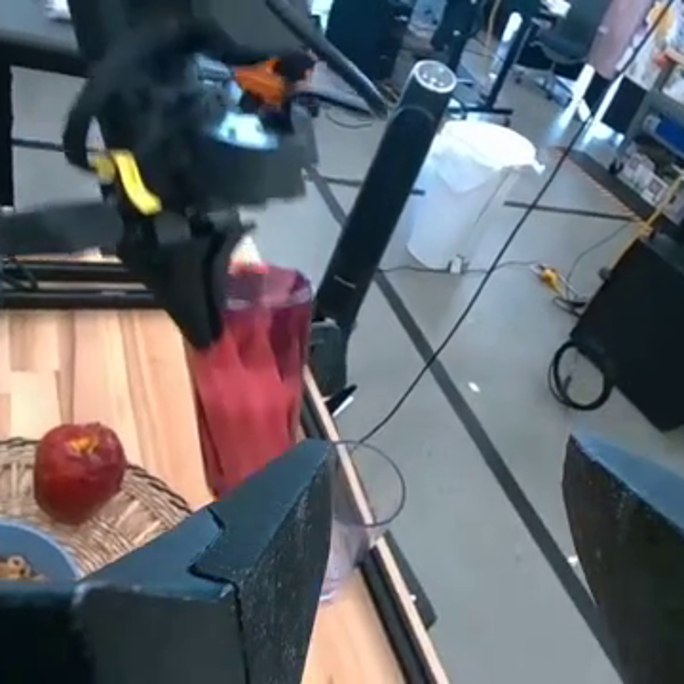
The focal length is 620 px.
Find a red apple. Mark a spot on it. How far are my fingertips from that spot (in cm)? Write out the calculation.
Where the fingertips would meet: at (458, 452), depth: about 10.9 cm
Red apple: at (80, 453), depth: about 51.1 cm
Forward = object depth - fingertip depth = 51.1 - 10.9 = 40.2 cm
Right of the fingertips: about -27.3 cm
Down from the fingertips: about 7.0 cm
Distance = sqrt(forward^2 + right^2 + down^2) = sqrt(40.2^2 + (-27.3)^2 + 7.0^2) = 49.1 cm
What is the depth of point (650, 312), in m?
2.335
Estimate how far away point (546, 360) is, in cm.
254.5
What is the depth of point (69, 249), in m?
0.289
